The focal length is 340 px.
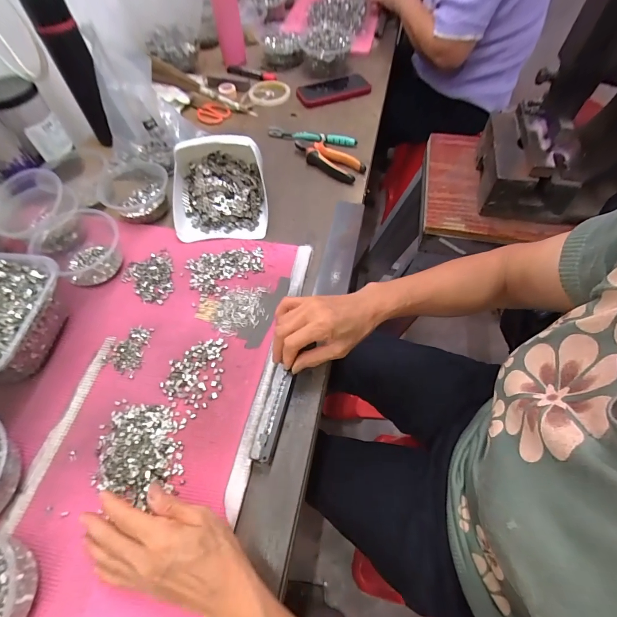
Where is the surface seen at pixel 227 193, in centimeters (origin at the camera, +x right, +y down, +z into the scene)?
(-13.4, -18.9, 56.0)

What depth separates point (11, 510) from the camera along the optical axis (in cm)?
34.2

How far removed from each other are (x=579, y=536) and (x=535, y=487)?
1.92 inches

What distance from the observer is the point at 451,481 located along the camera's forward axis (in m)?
0.43

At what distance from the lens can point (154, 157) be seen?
24.86 inches

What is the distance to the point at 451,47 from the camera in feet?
2.99

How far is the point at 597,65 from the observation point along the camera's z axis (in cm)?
47.9

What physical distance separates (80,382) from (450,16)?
116.5 centimetres

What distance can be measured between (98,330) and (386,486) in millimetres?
487

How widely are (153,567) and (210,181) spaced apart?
0.51m

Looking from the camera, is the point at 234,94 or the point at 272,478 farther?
the point at 234,94

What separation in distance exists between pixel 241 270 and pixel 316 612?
2.812ft

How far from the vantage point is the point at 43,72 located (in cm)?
55.3

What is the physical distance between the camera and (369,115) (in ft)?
2.54

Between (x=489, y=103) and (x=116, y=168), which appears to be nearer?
(x=116, y=168)

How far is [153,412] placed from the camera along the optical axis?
394 mm

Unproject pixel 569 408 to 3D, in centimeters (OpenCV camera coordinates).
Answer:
(20.5, 7.9, 26.7)

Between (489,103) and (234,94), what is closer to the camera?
(234,94)

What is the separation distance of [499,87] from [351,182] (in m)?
0.76

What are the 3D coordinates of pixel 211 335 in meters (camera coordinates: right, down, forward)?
(-0.132, 0.037, 0.449)

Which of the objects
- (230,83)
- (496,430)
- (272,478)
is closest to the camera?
(496,430)

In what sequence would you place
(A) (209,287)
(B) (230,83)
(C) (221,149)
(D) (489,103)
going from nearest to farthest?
(A) (209,287), (C) (221,149), (B) (230,83), (D) (489,103)

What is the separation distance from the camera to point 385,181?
1.65m
